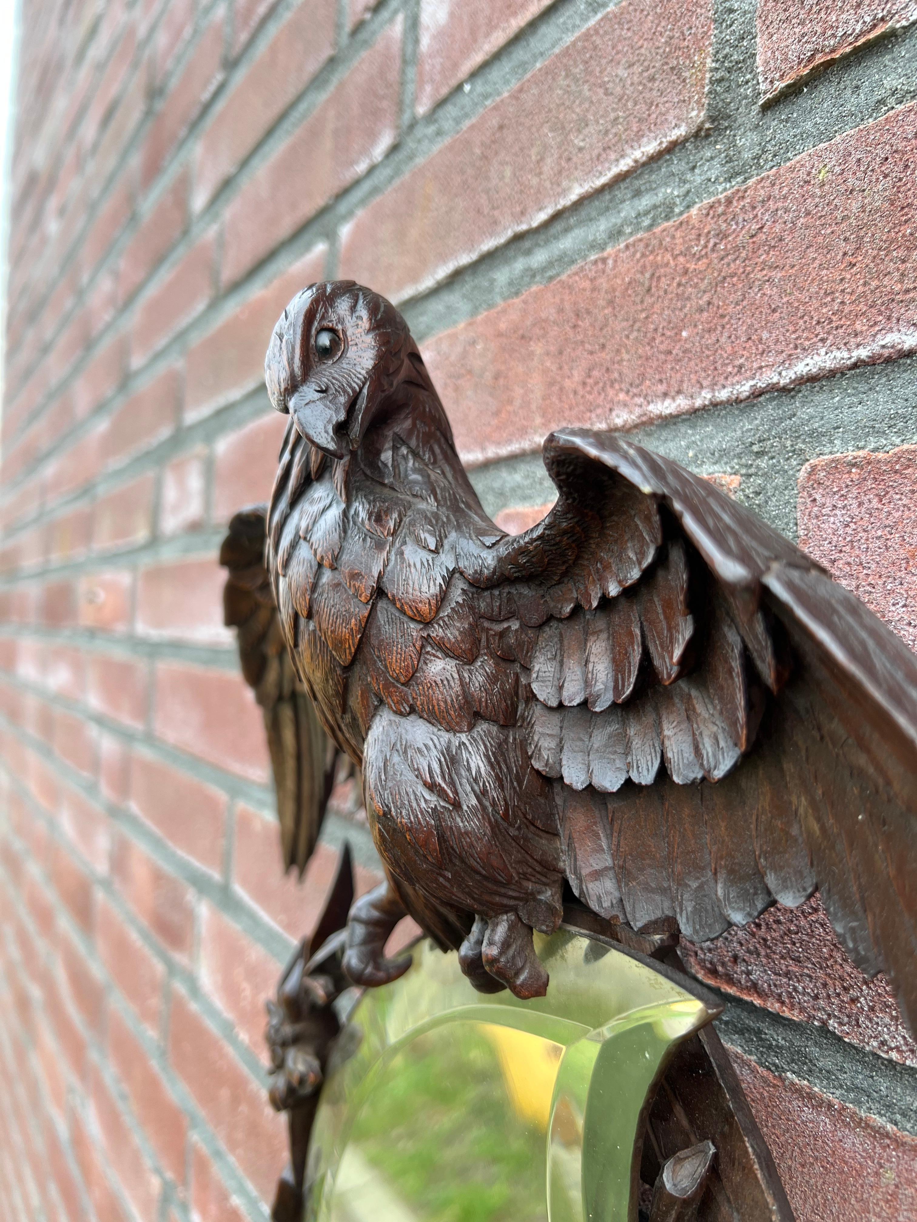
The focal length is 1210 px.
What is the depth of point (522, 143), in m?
0.39
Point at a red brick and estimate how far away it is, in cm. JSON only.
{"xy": [318, 157], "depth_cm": 52.3}
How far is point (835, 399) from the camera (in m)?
0.29
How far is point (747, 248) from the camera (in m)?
0.31
